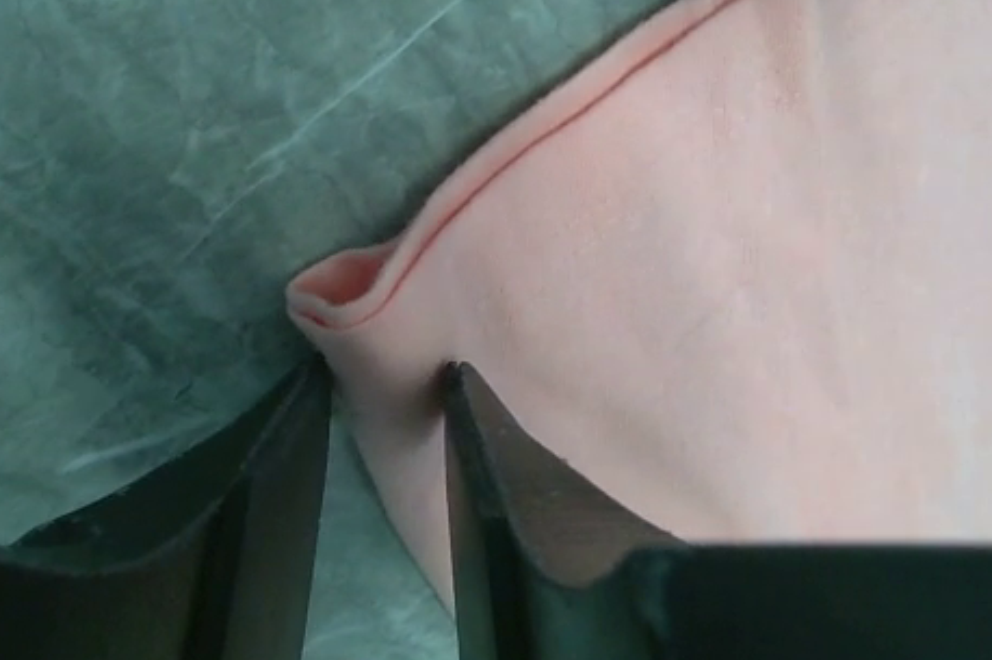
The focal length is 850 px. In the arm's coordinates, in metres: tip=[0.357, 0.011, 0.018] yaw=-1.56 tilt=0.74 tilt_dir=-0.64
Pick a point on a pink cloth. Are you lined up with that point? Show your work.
Pink cloth: at (778, 271)
Going straight down, the gripper lands at: (370, 367)
Error right in the image ≈ 0.102 m
Error up in the image ≈ 0.005 m
Image right, in the arm's axes = (cos(yaw), sin(yaw)) = (cos(-1.56), sin(-1.56)) = (0.011, -1.000)
Image up, in the arm's axes = (-sin(yaw), cos(yaw)) = (1.000, 0.011)
Move = error right × image right + error up × image up = 0.102 × (0.011, -1.000) + 0.005 × (1.000, 0.011) = (0.006, -0.102) m
Goal = tip + move = (0.357, 0.011) + (0.006, -0.102) = (0.363, -0.091) m
Length of the move = √(0.006² + (-0.102)²) = 0.102 m
Lined up (within 0.02 m)? 0.102 ≥ 0.02, so no
